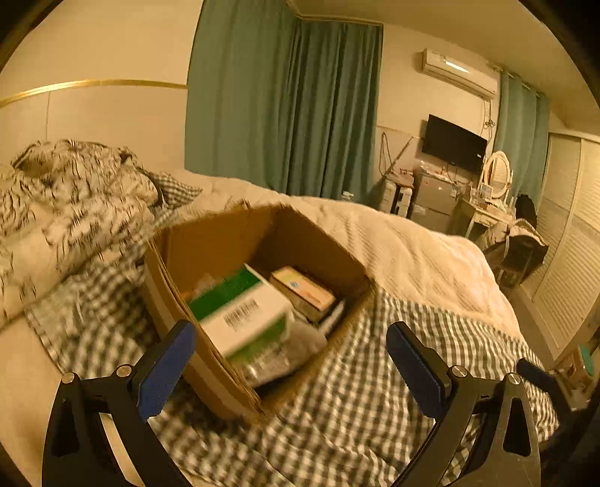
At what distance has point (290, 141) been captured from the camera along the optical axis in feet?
7.527

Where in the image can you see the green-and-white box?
(244, 318)

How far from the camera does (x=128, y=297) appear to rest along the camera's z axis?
0.857 ft

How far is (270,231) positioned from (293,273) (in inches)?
3.80

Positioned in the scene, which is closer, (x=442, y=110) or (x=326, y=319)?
(x=326, y=319)

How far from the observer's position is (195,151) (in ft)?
3.644

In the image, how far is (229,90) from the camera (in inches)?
45.23

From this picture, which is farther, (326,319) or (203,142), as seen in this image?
(203,142)

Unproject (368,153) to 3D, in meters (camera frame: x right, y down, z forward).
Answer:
(0.779, -1.052, 2.086)

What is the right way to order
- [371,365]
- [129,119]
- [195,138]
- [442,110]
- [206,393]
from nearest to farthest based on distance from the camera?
[206,393] < [371,365] < [129,119] < [195,138] < [442,110]

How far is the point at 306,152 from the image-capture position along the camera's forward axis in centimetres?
235.7

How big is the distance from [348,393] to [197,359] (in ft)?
0.728

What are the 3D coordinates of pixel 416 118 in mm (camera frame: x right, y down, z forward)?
(1252, -1388, 1765)

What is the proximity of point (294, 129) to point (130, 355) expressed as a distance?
254.4cm

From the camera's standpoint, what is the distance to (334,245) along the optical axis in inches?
14.71

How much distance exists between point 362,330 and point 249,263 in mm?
257

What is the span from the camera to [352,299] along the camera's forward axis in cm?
36.7

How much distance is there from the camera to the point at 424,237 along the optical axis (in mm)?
632
